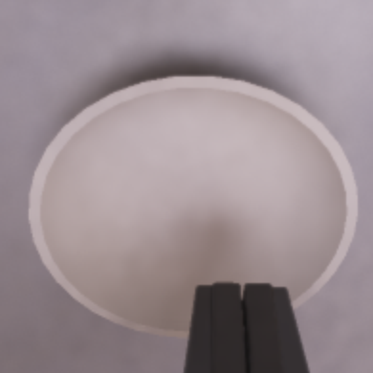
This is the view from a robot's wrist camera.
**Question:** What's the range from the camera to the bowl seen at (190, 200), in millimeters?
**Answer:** 153 millimeters

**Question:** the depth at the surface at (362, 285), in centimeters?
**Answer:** 18 centimeters

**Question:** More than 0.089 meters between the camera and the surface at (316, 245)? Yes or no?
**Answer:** yes

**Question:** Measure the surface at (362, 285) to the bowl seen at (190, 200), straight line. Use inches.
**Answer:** 3 inches

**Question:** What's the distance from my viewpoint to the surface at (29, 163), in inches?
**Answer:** 6 inches

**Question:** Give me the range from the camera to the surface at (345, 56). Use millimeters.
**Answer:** 129 millimeters

